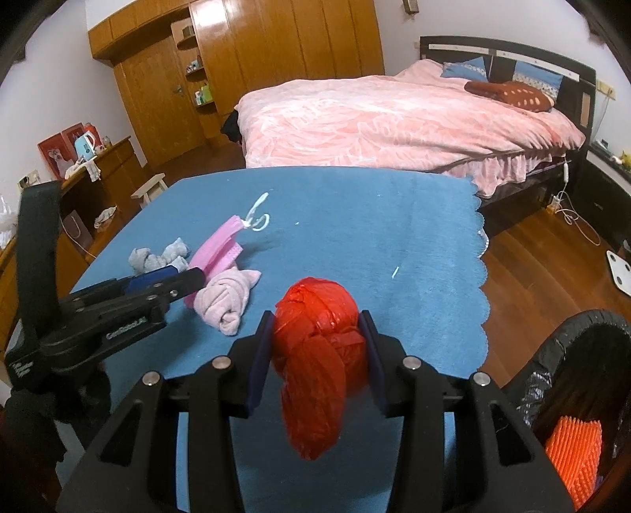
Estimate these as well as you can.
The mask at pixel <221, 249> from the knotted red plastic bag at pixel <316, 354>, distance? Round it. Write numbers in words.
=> Fourteen centimetres.
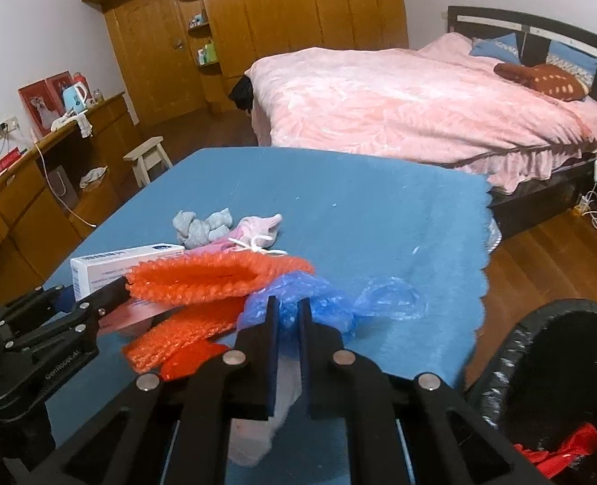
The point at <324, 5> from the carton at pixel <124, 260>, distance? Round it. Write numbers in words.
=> Three hundred twenty-seven centimetres.
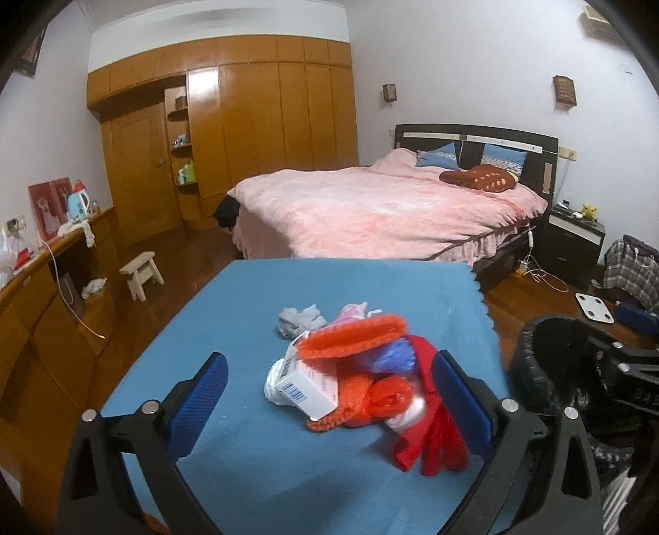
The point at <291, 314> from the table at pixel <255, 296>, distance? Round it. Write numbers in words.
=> Sixteen centimetres.
